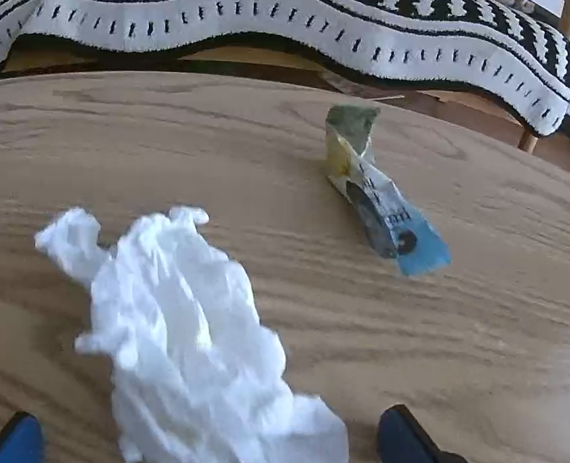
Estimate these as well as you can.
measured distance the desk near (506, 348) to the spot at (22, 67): 89 cm.
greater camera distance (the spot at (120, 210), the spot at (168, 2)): The spot at (168, 2).
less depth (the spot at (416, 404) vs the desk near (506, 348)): The spot at (416, 404).
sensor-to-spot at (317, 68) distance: 73 cm.
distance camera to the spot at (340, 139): 19 cm.
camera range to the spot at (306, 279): 15 cm.
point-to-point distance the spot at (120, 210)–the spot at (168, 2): 62 cm.
